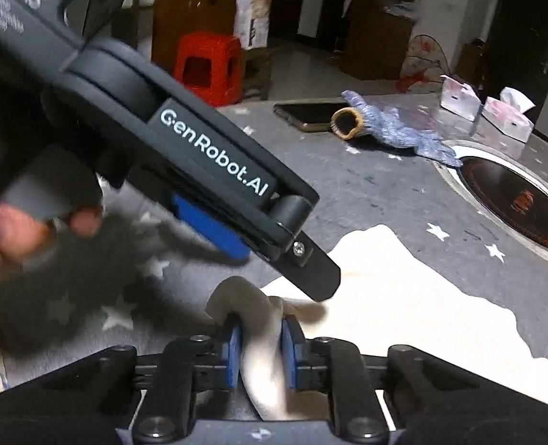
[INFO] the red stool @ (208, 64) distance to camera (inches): 71
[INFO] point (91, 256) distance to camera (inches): 8
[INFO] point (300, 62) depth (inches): 144
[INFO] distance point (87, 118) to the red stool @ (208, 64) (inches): 76
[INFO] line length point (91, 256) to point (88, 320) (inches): 2
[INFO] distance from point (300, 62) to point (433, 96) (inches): 127
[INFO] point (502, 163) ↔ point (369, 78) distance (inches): 140
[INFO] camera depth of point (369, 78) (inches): 144
